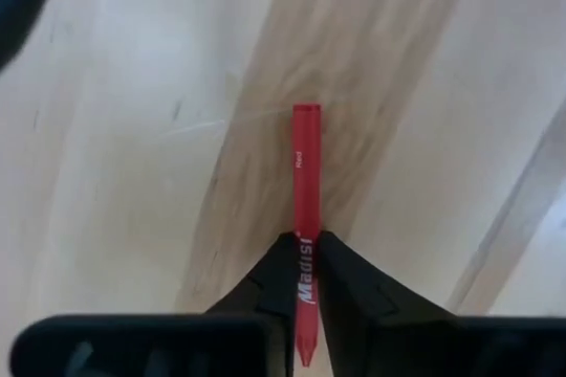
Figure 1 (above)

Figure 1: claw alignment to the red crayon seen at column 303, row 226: left by 0.003 meters, up by 0.015 meters
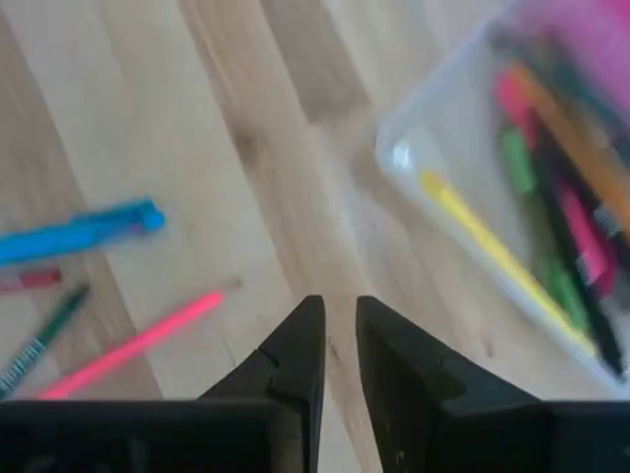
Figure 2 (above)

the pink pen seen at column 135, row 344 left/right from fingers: left by 0.099 meters
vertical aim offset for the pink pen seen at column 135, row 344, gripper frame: down by 0.078 meters
